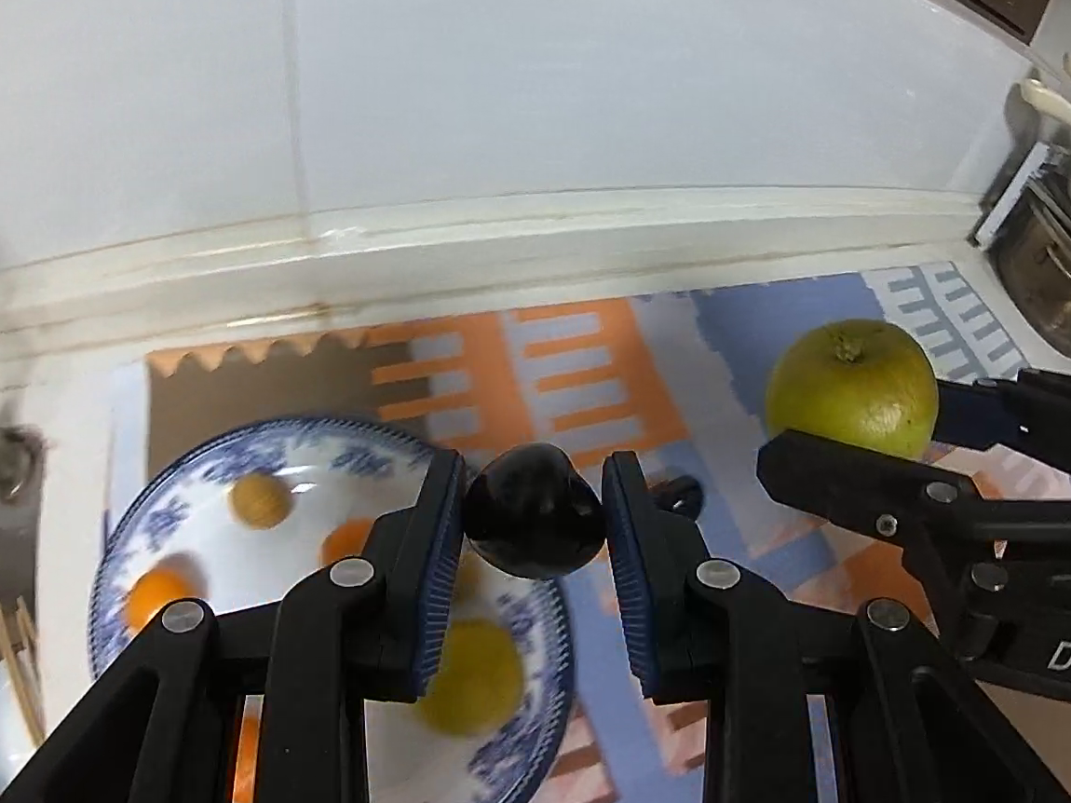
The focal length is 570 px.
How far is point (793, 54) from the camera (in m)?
0.305
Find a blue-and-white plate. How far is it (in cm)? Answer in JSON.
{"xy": [531, 732], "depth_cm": 18.6}
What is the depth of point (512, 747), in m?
0.181
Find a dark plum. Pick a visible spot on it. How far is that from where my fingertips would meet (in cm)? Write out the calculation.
Where the fingertips would meet: pixel (531, 471), depth ≈ 13.1 cm
Dark plum: pixel (535, 523), depth ≈ 10.3 cm
Ahead = object depth - fingertip depth = 10.3 - 13.1 = -2.8 cm
Right of the fingertips ≈ 0.1 cm
Down from the fingertips ≈ 0.3 cm
Straight-line distance = √(ahead² + right² + down²) = √((-2.8)² + 0.1² + 0.3²) = 2.8 cm
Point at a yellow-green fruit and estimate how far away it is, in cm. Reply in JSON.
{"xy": [471, 673], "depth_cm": 17.3}
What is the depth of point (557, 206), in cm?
34.6
